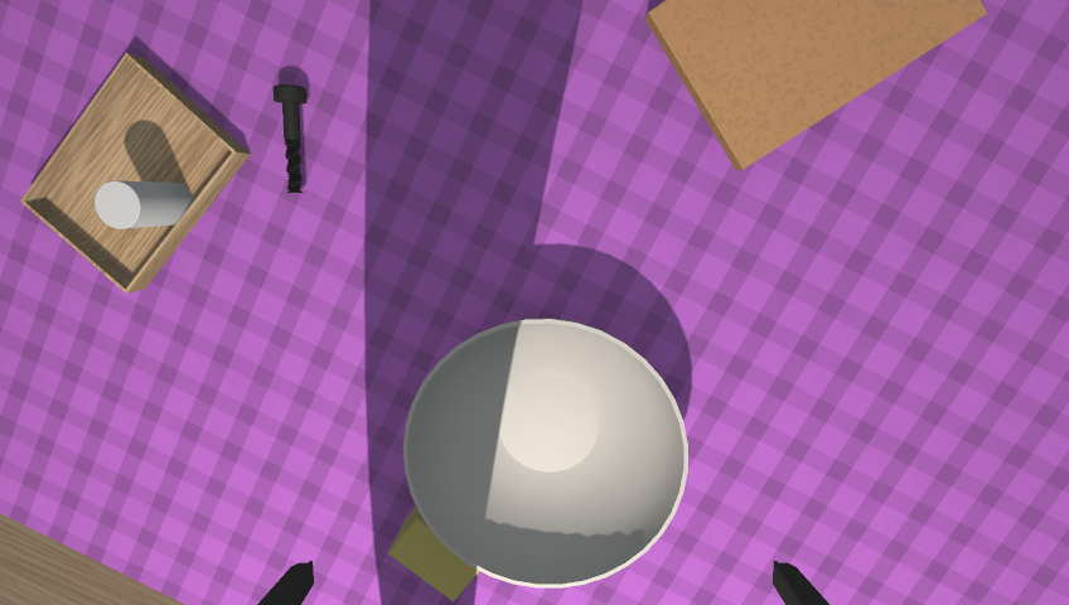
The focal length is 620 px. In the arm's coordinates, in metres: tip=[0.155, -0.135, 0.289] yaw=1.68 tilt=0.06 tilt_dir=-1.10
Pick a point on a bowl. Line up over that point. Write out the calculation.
Bowl: at (546, 453)
Where the gripper would land: (568, 286)
Gap right in the image ≈ -0.018 m
Gap up in the image ≈ -0.134 m
Image right, in the arm's axes = (cos(yaw), sin(yaw)) = (cos(1.68), sin(1.68)) = (-0.109, 0.994)
Image up, in the arm's axes = (-sin(yaw), cos(yaw)) = (-0.994, -0.109)
Move = gap right × image right + gap up × image up = -0.018 × (-0.109, 0.994) + (-0.134) × (-0.994, -0.109) = (0.135, -0.003) m
Target = tip + move = (0.155, -0.135) + (0.135, -0.003) = (0.290, -0.138) m
Length of the move = √(0.135² + (-0.003)²) = 0.135 m
Already lined up (within 0.02 m)? 0.135 ≥ 0.02, so no
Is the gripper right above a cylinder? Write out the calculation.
Cylinder: at (141, 203)
Where the gripper would land: (568, 286)
Gap right in the image ≈ -0.290 m
Gap up in the image ≈ 0.065 m
Image right, in the arm's axes = (cos(yaw), sin(yaw)) = (cos(1.68), sin(1.68)) = (-0.109, 0.994)
Image up, in the arm's axes = (-sin(yaw), cos(yaw)) = (-0.994, -0.109)
Move = gap right × image right + gap up × image up = -0.290 × (-0.109, 0.994) + 0.065 × (-0.994, -0.109) = (-0.033, -0.295) m
Target = tip + move = (0.155, -0.135) + (-0.033, -0.295) = (0.122, -0.430) m
Length of the move = √((-0.033)² + (-0.295)²) = 0.297 m
Lined up (within 0.02 m)? 0.297 ≥ 0.02, so no
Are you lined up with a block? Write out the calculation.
Block: at (430, 557)
Where the gripper would land: (568, 286)
Gap right in the image ≈ -0.103 m
Gap up in the image ≈ -0.198 m
Image right, in the arm's axes = (cos(yaw), sin(yaw)) = (cos(1.68), sin(1.68)) = (-0.109, 0.994)
Image up, in the arm's axes = (-sin(yaw), cos(yaw)) = (-0.994, -0.109)
Move = gap right × image right + gap up × image up = -0.103 × (-0.109, 0.994) + (-0.198) × (-0.994, -0.109) = (0.208, -0.081) m
Target = tip + move = (0.155, -0.135) + (0.208, -0.081) = (0.363, -0.216) m
Length of the move = √(0.208² + (-0.081)²) = 0.223 m
Lined up (within 0.02 m)? 0.223 ≥ 0.02, so no
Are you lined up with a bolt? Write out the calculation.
Bolt: at (291, 129)
Where the gripper would land: (568, 286)
Gap right in the image ≈ -0.202 m
Gap up in the image ≈ 0.118 m
Image right, in the arm's axes = (cos(yaw), sin(yaw)) = (cos(1.68), sin(1.68)) = (-0.109, 0.994)
Image up, in the arm's axes = (-sin(yaw), cos(yaw)) = (-0.994, -0.109)
Move = gap right × image right + gap up × image up = -0.202 × (-0.109, 0.994) + 0.118 × (-0.994, -0.109) = (-0.095, -0.214) m
Target = tip + move = (0.155, -0.135) + (-0.095, -0.214) = (0.060, -0.349) m
Length of the move = √((-0.095)² + (-0.214)²) = 0.234 m
Lined up (within 0.02 m)? 0.234 ≥ 0.02, so no
